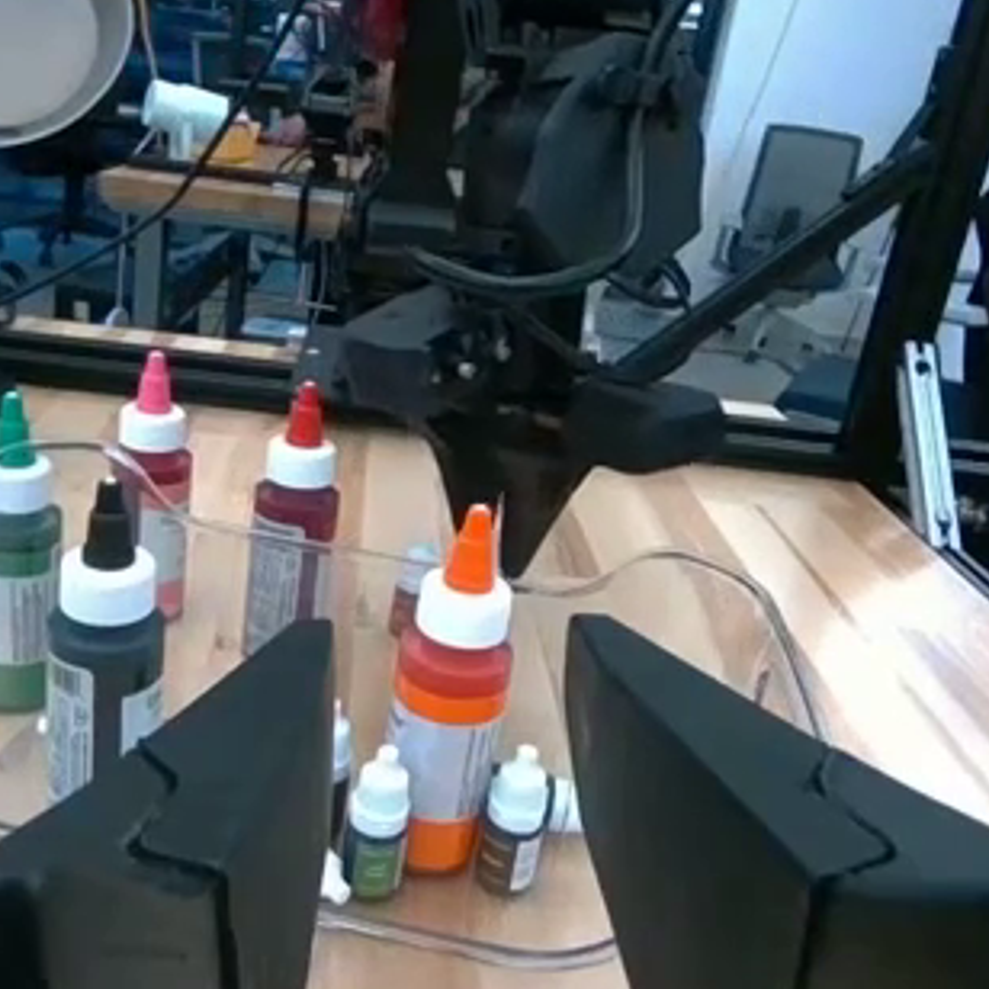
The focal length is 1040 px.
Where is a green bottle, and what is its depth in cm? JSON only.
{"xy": [8, 547], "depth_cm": 36.8}
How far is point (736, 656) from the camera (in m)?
0.509
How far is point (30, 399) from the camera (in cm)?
73.3
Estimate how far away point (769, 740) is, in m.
0.076
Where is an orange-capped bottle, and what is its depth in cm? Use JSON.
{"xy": [451, 688], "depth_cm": 31.2}
